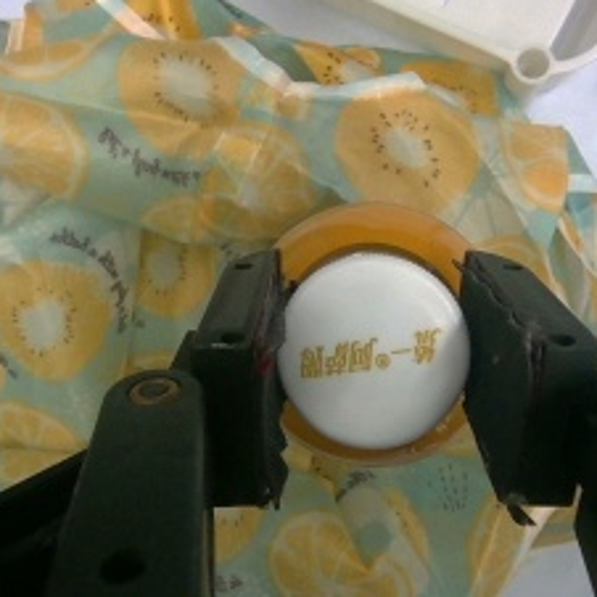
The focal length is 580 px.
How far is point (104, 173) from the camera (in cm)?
19.5
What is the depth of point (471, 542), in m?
0.196
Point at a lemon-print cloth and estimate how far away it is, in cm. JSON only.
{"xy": [120, 154], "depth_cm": 19.5}
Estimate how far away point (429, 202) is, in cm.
19.5
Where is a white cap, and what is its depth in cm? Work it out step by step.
Location: (371, 355)
Endpoints: (373, 254), (373, 447)
Size in pixels = 447 - 254 = 193 px
Real size ~ 3.3 cm
Distance = focal length * real size / size in pixels = 580 * 3.3 / 193 = 9.9 cm
